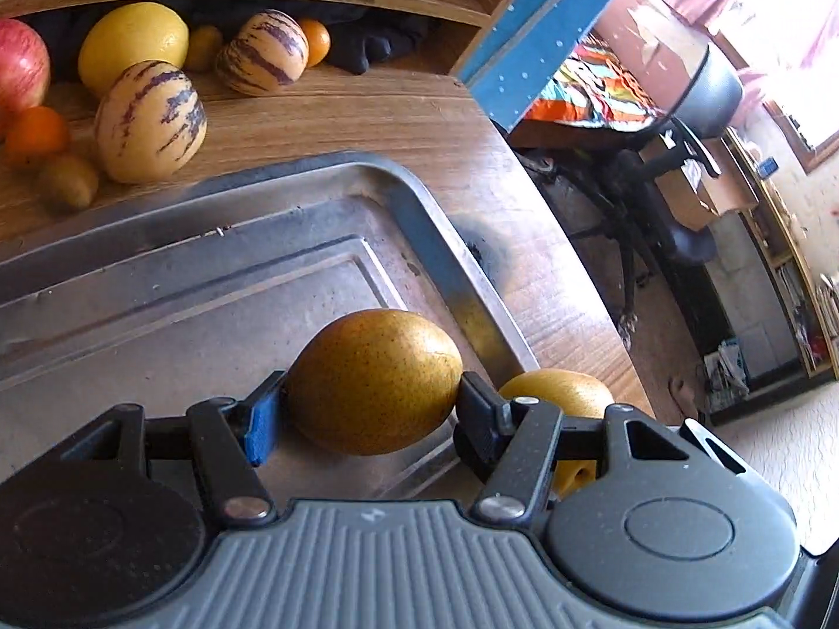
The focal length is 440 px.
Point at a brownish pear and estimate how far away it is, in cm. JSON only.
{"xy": [374, 380], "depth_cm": 11.8}
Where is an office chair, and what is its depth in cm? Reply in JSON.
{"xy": [687, 117], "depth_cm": 108.0}
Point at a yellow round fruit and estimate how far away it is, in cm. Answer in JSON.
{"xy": [133, 44], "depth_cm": 16.4}
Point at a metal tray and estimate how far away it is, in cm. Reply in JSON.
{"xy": [148, 222], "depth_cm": 16.4}
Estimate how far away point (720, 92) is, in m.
1.01
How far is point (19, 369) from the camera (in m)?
0.12
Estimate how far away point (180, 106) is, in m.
0.16
